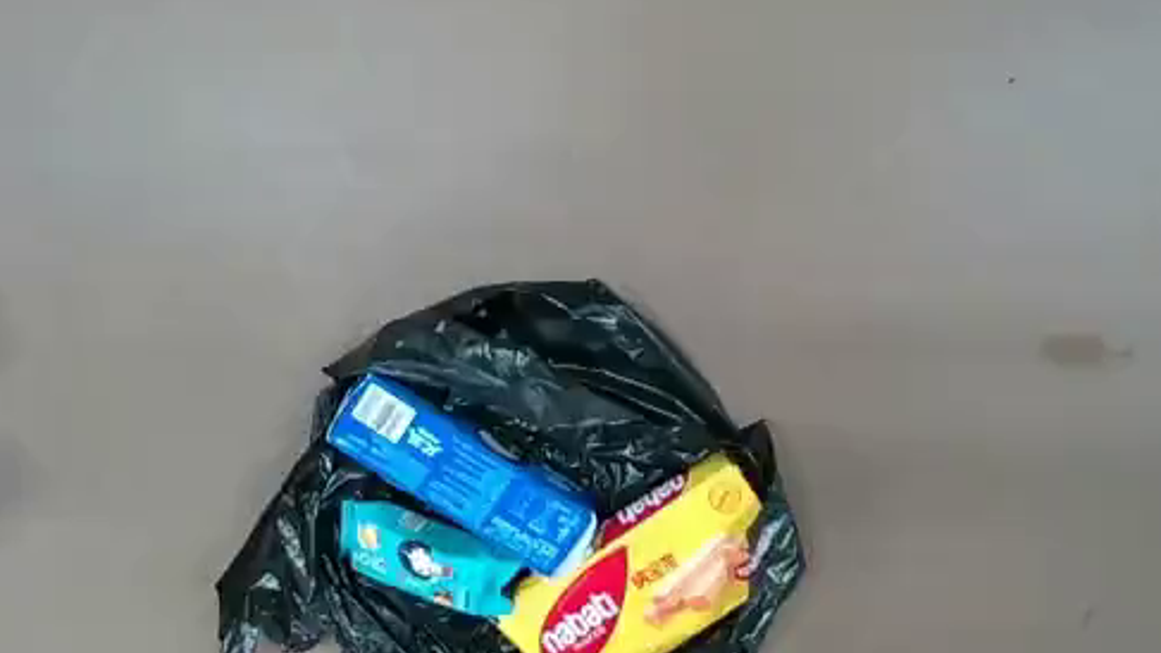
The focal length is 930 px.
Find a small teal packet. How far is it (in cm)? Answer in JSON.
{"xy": [401, 549], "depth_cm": 63.1}
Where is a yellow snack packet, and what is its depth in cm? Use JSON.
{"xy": [666, 573], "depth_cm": 64.8}
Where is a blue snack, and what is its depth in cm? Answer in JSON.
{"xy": [411, 444], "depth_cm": 59.9}
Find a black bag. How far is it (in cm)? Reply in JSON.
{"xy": [575, 384], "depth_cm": 57.8}
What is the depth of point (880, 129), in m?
0.617
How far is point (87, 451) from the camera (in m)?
0.662
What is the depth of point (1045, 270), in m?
0.637
